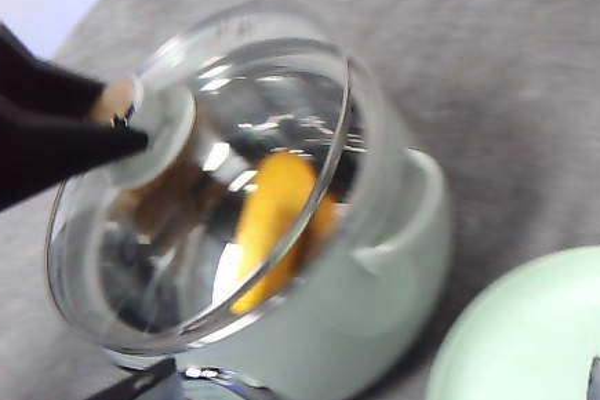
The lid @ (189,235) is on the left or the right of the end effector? Left
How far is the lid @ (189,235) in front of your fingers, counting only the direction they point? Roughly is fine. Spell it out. Three hundred twenty-nine millimetres
